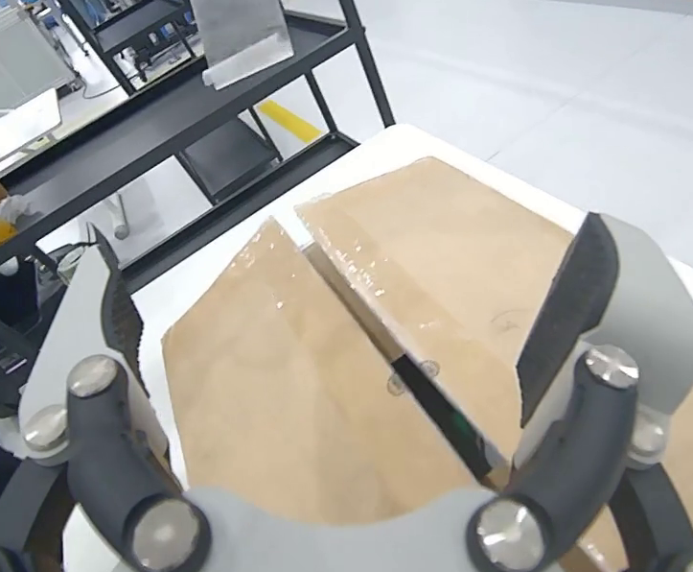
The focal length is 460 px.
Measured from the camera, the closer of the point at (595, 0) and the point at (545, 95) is the point at (545, 95).
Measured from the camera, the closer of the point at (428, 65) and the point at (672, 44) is the point at (672, 44).
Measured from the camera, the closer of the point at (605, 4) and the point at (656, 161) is the point at (656, 161).
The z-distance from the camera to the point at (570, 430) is 8 cm.
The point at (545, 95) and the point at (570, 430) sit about 181 cm from each other.
